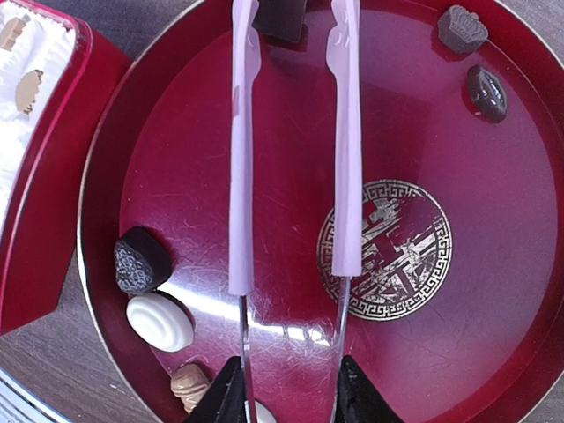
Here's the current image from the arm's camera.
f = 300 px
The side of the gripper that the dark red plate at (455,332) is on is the right.
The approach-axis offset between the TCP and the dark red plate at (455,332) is 0.04 m.
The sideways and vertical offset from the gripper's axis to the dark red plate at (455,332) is 0.09 m to the right and 0.03 m down.
